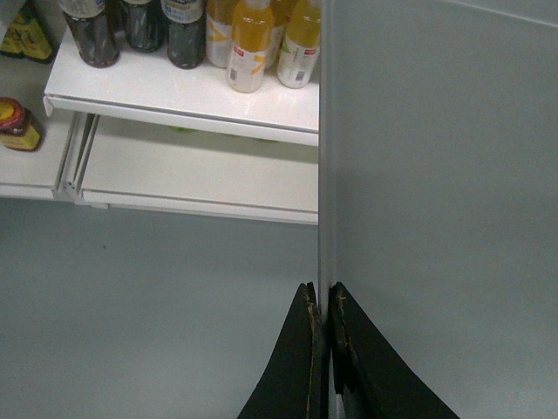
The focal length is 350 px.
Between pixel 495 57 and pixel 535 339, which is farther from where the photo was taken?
pixel 495 57

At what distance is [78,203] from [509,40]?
0.943 meters

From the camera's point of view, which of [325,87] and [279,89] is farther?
[279,89]

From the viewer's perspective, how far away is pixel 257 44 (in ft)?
1.778

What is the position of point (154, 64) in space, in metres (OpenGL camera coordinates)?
(-0.235, 0.273, -0.627)

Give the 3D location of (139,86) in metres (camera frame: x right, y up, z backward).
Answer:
(-0.254, 0.225, -0.608)

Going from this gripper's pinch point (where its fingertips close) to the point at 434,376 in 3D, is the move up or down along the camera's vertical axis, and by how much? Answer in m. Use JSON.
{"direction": "down", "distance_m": 0.026}

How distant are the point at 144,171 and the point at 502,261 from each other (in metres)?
0.817

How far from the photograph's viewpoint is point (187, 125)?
0.631m

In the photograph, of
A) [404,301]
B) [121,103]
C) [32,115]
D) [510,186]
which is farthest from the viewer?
[32,115]

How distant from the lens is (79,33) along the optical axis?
0.540 metres

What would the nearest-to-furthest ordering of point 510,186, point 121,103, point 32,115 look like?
point 510,186, point 121,103, point 32,115

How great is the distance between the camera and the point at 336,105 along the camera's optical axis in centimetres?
13.0

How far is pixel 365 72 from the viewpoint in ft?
0.457

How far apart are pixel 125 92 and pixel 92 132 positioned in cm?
29.8

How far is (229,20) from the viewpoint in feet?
1.809

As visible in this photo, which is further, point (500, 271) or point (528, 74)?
point (528, 74)

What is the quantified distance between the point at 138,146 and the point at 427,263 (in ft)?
2.771

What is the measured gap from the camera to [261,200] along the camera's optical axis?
859 mm

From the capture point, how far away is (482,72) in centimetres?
15.4

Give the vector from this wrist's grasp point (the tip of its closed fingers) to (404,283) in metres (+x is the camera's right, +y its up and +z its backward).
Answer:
(0.030, 0.001, -0.015)

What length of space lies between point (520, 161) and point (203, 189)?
755 millimetres

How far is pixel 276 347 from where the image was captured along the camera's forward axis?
2.88 inches

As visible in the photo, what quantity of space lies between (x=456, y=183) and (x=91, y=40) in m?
0.613

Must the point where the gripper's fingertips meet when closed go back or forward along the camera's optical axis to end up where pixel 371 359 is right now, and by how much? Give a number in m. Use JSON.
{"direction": "back", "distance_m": 0.030}

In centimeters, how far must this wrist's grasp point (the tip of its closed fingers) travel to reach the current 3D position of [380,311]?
2.3

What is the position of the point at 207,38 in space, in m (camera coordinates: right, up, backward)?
(-0.132, 0.299, -0.589)
